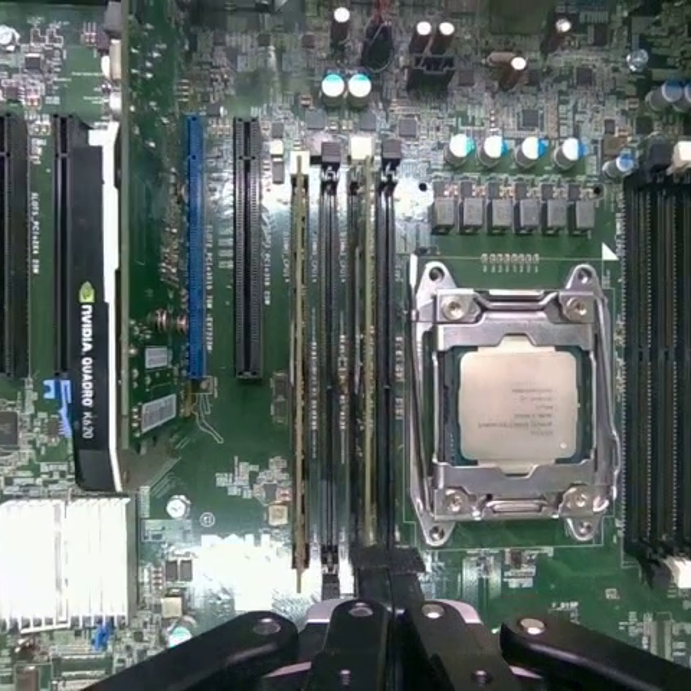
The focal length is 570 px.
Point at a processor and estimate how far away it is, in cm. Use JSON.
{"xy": [523, 408], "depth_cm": 20.4}
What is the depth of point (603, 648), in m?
0.10
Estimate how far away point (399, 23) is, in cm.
20.6
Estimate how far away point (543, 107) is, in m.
0.21
